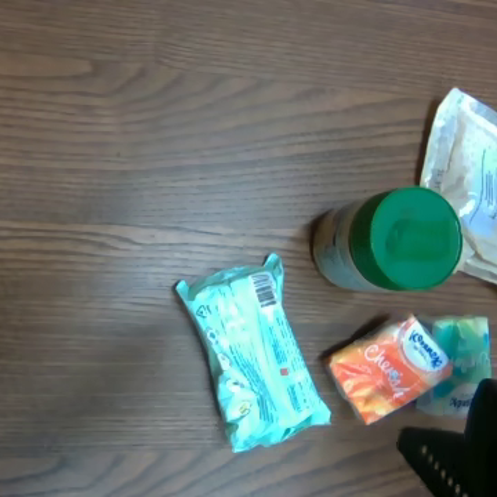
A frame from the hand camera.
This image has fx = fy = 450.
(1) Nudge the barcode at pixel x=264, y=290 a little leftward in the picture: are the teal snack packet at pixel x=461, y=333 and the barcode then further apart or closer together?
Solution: Further apart.
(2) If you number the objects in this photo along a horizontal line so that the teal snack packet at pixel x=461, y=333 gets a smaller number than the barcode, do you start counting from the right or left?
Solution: Right.
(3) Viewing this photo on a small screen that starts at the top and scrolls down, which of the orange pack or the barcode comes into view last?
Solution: The orange pack.
